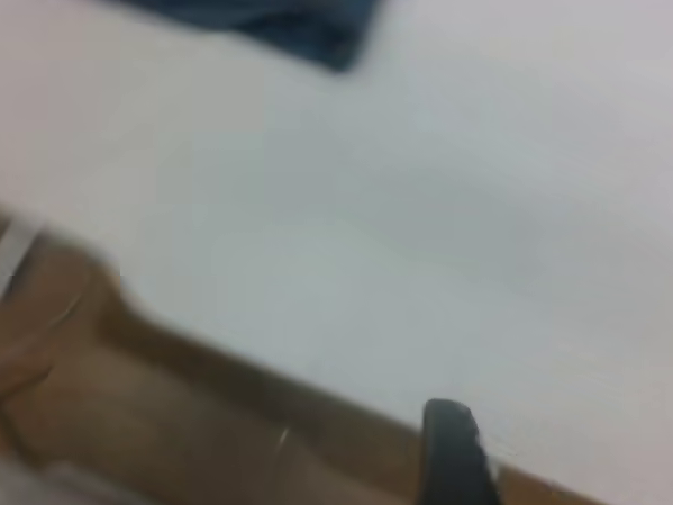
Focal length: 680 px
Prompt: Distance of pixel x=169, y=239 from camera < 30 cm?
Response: no

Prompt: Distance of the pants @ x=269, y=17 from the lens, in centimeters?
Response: 45.5 cm

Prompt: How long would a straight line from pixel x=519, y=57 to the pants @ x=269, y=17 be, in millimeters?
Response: 164 mm

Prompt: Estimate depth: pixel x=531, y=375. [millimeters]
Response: 374 mm

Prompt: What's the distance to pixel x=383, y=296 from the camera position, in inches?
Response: 15.5 in

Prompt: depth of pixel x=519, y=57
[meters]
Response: 0.434 m

